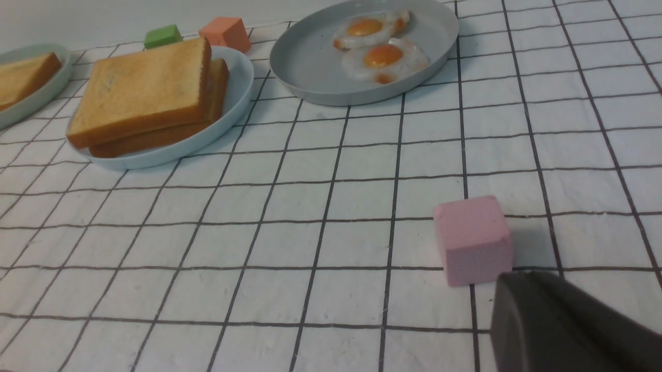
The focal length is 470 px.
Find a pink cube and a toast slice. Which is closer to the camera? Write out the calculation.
Pink cube: pixel (474, 241), depth ≈ 24.7 cm
Toast slice: pixel (143, 97), depth ≈ 41.9 cm
Comparison: 24.7 < 41.9
Closer: pink cube
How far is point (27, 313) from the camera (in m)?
0.322
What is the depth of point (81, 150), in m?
0.425
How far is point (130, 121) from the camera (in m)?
0.402
